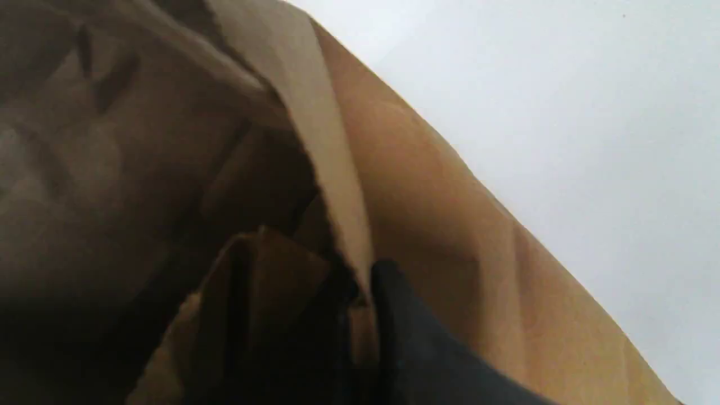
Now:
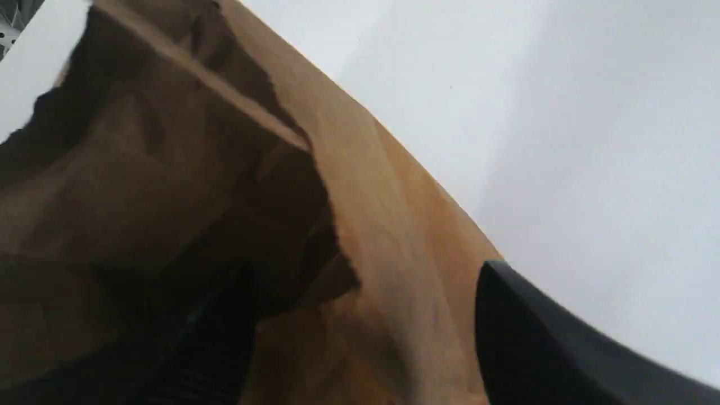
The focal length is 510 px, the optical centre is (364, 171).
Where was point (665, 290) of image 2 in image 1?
out of view
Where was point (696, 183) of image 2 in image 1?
out of view
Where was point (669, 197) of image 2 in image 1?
out of view
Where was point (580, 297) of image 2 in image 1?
out of view
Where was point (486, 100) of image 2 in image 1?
[677, 28]
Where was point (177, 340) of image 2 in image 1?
on the gripper
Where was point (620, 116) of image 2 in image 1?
out of view
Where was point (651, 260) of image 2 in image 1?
out of view
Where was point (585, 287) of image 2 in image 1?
out of view
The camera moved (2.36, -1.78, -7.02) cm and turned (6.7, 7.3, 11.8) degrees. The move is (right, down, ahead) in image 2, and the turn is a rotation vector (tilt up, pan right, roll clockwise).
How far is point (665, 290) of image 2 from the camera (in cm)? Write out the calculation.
In image 1: out of view, so can't triangulate
Depth by eye ≈ 26.6 cm
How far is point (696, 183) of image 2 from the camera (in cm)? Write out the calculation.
In image 1: out of view, so can't triangulate
Depth by eye ≈ 27.7 cm
